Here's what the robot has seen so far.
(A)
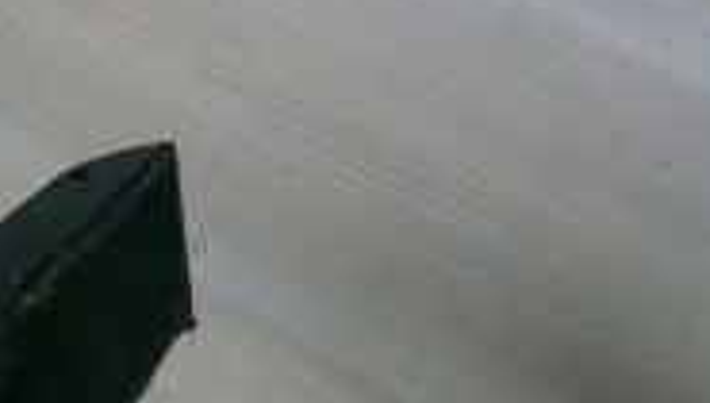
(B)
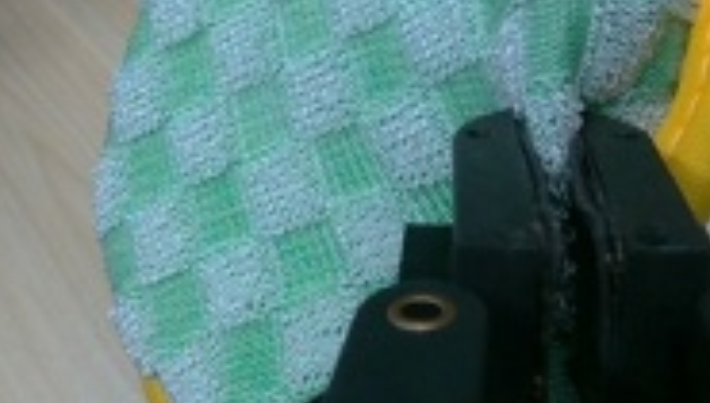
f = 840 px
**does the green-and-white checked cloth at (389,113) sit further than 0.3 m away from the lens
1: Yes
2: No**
2

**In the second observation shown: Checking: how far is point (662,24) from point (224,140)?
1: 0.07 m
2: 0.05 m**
1

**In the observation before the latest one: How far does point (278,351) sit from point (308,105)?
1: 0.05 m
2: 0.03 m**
1

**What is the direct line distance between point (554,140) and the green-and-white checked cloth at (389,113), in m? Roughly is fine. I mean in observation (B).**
0.03 m.

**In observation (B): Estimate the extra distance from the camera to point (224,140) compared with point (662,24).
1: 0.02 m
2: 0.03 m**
2

